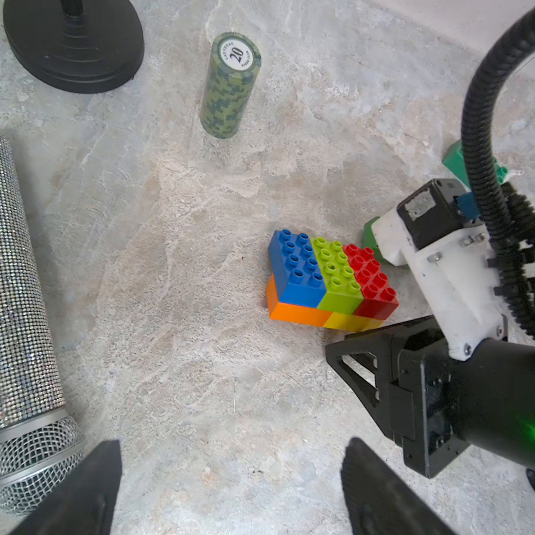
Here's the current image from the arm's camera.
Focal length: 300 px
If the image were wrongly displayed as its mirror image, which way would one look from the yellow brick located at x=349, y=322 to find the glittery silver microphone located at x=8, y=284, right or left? right
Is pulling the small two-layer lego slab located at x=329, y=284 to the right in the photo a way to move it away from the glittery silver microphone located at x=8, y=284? yes
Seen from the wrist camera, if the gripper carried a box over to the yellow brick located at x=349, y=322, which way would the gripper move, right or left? right
